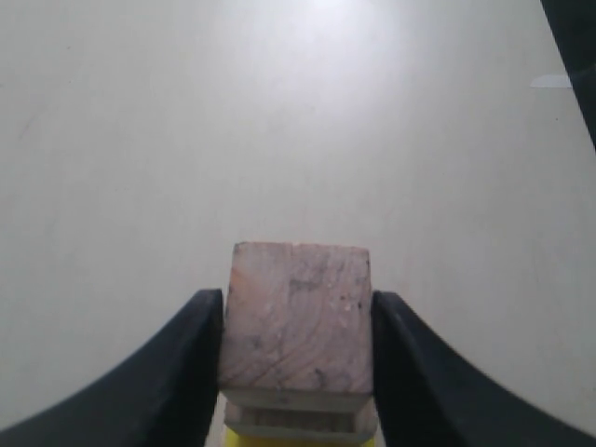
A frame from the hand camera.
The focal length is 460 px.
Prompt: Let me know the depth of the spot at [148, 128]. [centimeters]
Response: 45.7 centimeters

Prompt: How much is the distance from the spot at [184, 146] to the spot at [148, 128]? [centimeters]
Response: 4.5 centimeters

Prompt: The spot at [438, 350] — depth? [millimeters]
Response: 88 millimeters

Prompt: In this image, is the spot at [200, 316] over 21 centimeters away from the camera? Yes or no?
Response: no

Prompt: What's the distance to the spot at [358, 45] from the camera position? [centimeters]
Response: 52.2 centimeters

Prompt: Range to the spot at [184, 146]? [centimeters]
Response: 44.5 centimeters

